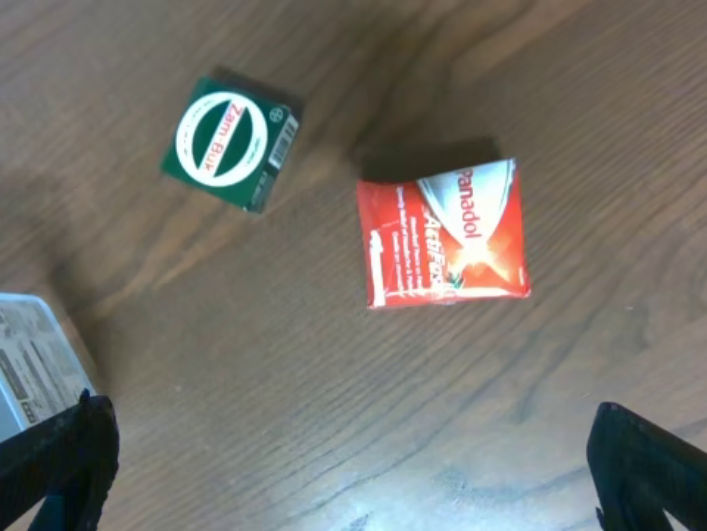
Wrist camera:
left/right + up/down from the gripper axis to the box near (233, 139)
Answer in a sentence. It's 70 mm to the left and 22 mm up in the gripper's frame.
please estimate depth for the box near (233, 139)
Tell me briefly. About 274 mm from the camera.
